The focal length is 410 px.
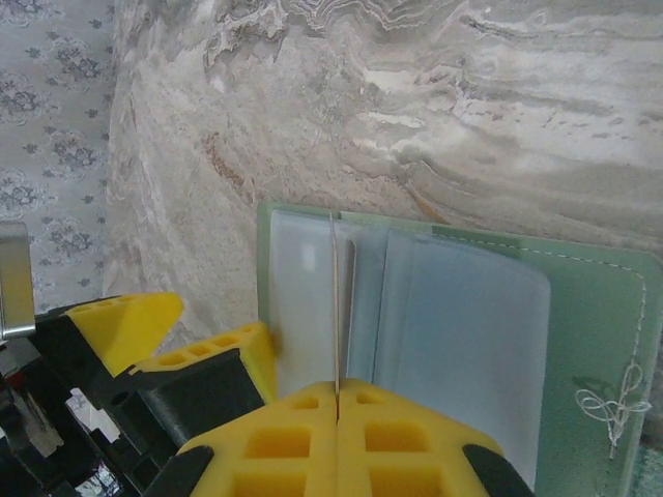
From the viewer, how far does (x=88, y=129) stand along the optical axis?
0.538m

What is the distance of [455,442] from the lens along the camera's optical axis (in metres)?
0.064

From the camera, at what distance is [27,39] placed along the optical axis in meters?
0.483

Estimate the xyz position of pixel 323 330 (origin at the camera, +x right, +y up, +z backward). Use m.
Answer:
(-0.004, -0.034, -0.168)

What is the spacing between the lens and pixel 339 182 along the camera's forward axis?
16.8 cm

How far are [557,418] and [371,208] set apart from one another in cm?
8.9

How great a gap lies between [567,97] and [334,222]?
0.092m

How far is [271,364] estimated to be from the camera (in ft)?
0.601

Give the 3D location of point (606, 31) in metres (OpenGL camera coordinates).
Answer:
(0.065, 0.051, -0.094)

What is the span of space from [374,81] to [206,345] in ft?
0.407

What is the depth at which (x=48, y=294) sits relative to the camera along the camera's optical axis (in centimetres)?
53.4

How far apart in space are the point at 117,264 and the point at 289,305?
357mm

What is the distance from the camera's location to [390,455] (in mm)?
61

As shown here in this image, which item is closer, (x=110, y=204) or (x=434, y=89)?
(x=434, y=89)

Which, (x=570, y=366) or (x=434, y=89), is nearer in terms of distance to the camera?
(x=570, y=366)

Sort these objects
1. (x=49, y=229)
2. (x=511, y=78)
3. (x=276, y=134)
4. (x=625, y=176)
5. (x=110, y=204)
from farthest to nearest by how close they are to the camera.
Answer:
1. (x=49, y=229)
2. (x=110, y=204)
3. (x=276, y=134)
4. (x=511, y=78)
5. (x=625, y=176)

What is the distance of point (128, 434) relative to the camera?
131mm
